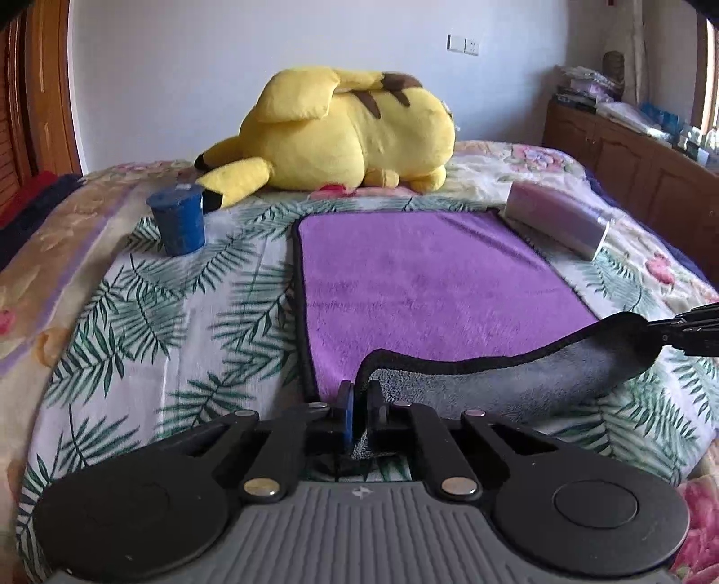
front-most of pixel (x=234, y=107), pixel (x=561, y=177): pixel (x=561, y=177)
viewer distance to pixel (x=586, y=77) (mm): 1101
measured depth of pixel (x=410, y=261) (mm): 334
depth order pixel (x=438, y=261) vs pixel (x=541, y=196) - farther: pixel (x=541, y=196)
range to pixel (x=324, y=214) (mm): 410
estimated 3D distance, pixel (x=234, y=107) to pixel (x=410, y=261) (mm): 1423
